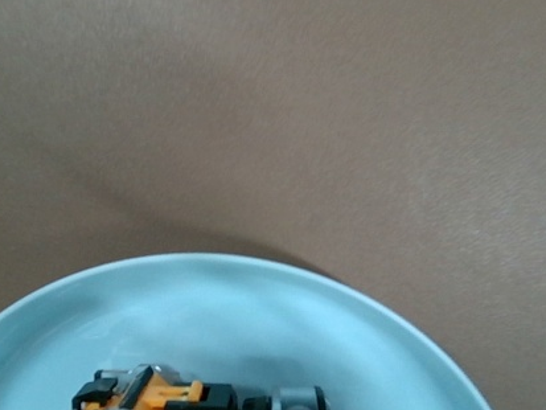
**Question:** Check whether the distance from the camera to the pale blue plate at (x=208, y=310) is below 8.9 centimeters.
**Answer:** No

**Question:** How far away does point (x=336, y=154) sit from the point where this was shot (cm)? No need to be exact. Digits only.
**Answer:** 15

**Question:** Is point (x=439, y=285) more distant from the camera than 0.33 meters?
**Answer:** No

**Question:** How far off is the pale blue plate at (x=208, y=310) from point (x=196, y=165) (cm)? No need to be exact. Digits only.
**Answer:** 4

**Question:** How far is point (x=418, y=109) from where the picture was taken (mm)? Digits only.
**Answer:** 146

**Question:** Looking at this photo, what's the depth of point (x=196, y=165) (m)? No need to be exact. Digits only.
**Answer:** 0.15

